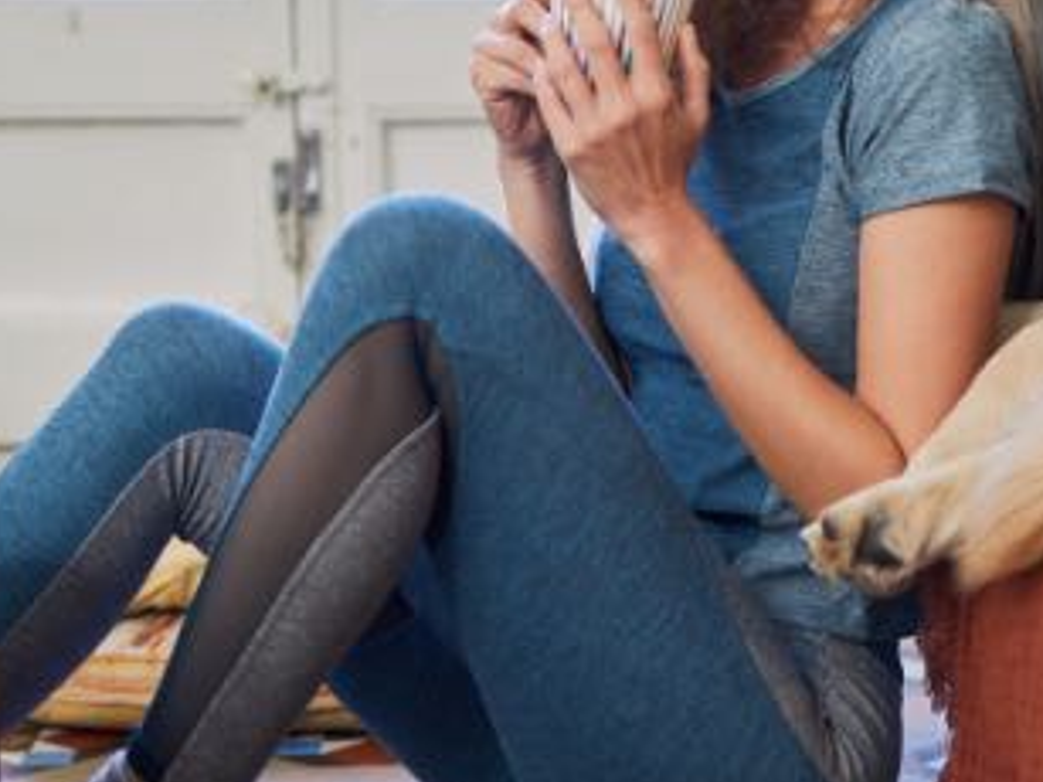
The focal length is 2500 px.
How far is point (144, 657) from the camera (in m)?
2.340
